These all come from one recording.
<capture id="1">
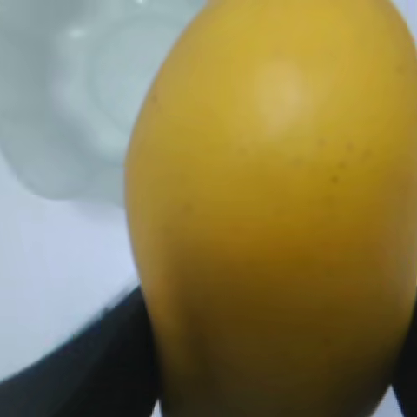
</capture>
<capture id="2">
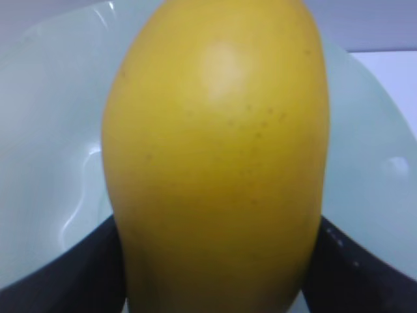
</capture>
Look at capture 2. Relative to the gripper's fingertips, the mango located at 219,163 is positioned 0.0 centimetres right, 4.5 centimetres up and 4.0 centimetres back.
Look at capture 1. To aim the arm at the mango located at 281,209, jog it 0.0 centimetres right and 4.6 centimetres up.
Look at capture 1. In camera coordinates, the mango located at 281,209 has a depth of 6.8 centimetres.
